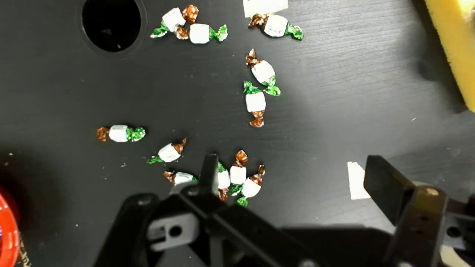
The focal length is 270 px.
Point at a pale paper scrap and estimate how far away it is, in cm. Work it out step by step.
Position in the image: (357, 182)
Edge pixels: (356, 161), (361, 199)
Span in the image = √((361 - 356)² + (199 - 161)²) = 38 px
Real span ≈ 4.9 cm
Distance = focal length · real span / span in the image = 270 · 4.9 / 38 = 34.8 cm
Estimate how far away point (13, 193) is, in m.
0.38
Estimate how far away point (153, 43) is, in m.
0.32
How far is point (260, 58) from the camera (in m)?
0.32
